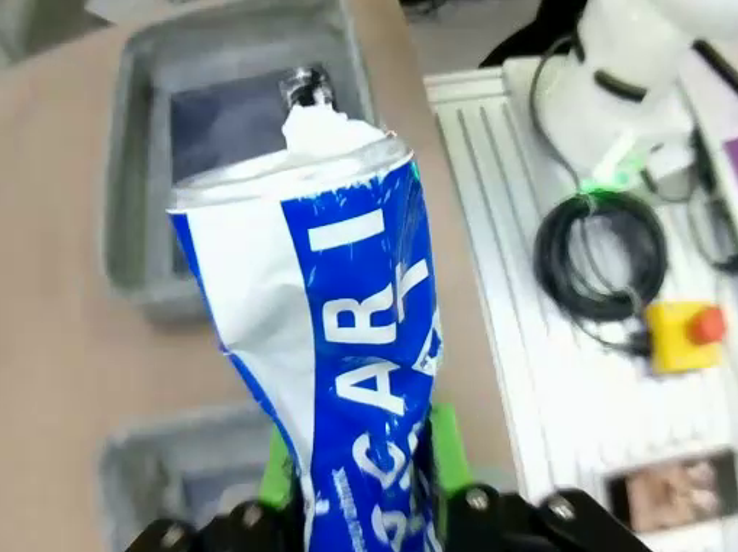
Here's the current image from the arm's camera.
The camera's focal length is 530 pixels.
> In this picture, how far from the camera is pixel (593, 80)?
473 millimeters.
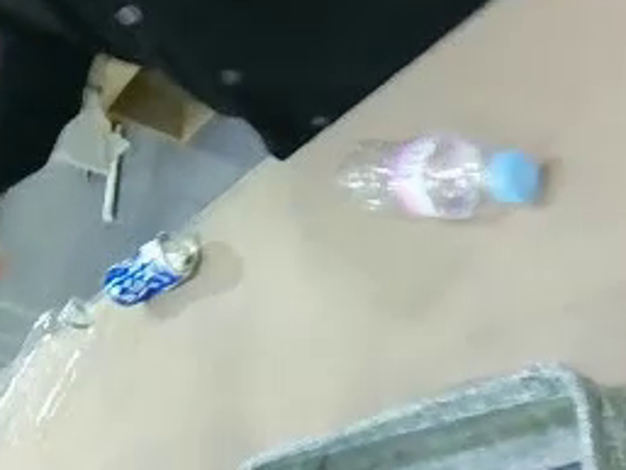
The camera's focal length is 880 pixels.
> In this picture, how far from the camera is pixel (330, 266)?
714 millimeters.
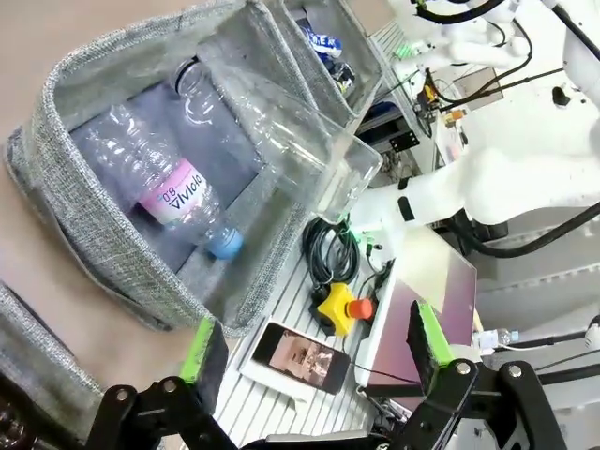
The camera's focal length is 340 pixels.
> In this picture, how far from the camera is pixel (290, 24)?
399 millimeters.
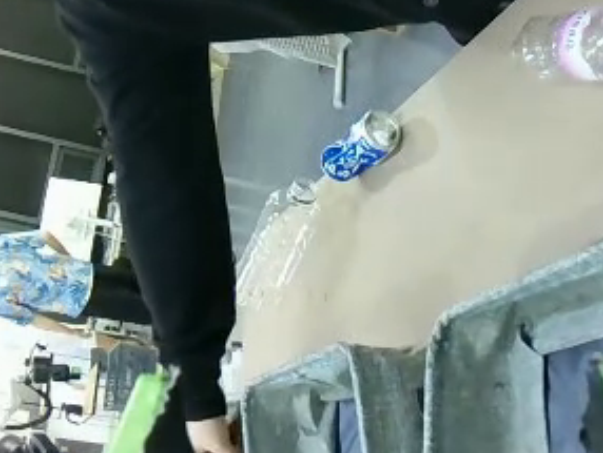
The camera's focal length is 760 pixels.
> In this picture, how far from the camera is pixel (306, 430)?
888 millimeters.
